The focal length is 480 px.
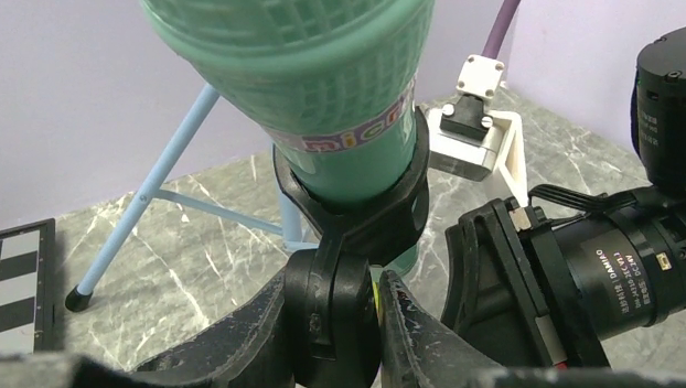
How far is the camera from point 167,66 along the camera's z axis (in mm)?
581

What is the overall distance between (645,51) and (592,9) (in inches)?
24.42

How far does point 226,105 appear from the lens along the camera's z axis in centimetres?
64.4

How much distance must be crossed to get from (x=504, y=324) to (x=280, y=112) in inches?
5.92

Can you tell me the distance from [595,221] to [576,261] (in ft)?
0.09

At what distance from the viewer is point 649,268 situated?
0.20m

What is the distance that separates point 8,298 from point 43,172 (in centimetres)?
16.5

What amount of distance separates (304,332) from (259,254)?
0.43 metres

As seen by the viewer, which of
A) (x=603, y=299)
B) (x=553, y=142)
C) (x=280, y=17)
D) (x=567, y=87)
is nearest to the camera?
(x=280, y=17)

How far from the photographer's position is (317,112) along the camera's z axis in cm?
8.3

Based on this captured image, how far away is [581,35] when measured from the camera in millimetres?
747

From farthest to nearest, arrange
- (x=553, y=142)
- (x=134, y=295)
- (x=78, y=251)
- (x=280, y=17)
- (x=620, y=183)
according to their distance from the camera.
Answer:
1. (x=553, y=142)
2. (x=620, y=183)
3. (x=78, y=251)
4. (x=134, y=295)
5. (x=280, y=17)

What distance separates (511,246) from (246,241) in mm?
403

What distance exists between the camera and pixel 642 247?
198 millimetres

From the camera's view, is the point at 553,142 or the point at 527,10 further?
the point at 527,10

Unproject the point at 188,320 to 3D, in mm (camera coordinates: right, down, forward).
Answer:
(-150, 123, 461)

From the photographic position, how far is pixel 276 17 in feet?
0.20

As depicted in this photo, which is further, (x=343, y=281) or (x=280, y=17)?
(x=343, y=281)

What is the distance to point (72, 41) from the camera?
0.52 meters

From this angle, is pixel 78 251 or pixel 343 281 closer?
pixel 343 281

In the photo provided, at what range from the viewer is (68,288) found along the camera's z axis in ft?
1.64

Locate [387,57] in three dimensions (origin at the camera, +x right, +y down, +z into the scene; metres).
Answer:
(0.007, -0.021, 0.074)

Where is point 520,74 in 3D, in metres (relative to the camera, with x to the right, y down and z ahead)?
(0.326, -0.220, 0.875)
